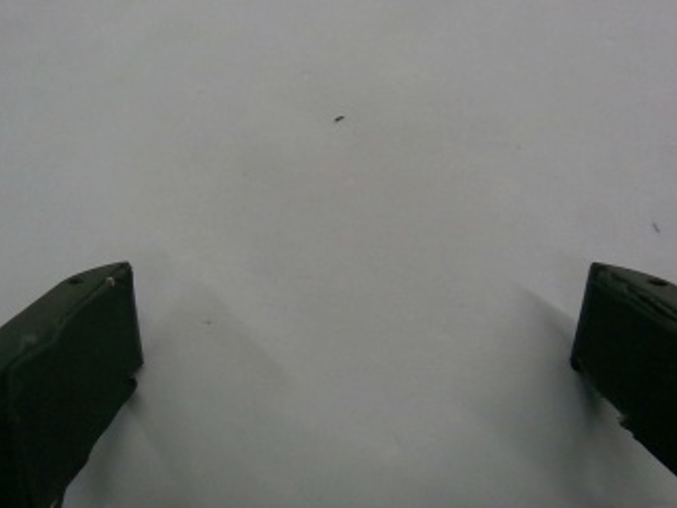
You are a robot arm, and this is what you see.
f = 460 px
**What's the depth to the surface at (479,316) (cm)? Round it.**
10 cm

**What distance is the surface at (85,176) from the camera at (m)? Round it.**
0.12 m

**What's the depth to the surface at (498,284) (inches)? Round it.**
4 in

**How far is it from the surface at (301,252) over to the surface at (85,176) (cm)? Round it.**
6 cm

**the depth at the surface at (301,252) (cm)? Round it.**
11 cm

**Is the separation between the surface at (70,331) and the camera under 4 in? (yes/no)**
Yes

